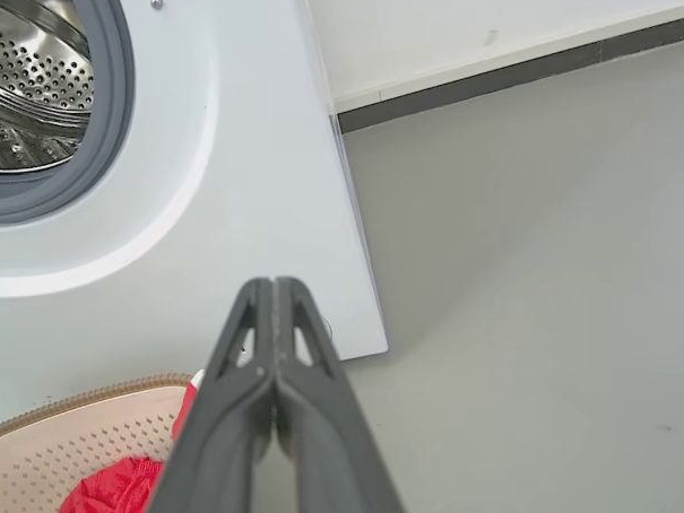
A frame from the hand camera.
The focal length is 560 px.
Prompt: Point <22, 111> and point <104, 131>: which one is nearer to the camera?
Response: point <104, 131>

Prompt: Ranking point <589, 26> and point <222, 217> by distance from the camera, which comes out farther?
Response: point <589, 26>

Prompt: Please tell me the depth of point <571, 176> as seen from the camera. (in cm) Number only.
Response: 88.5

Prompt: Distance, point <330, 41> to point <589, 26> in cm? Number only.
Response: 46.0

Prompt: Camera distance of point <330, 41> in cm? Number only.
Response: 101.0

